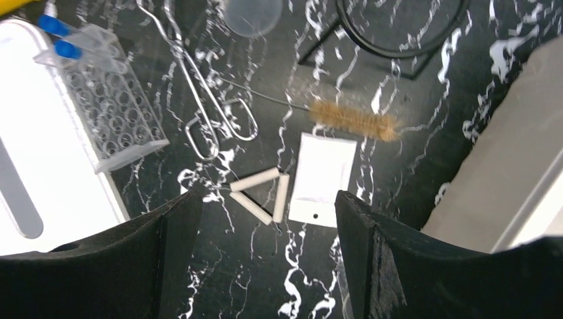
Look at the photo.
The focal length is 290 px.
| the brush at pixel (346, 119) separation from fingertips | 16.9 cm. |
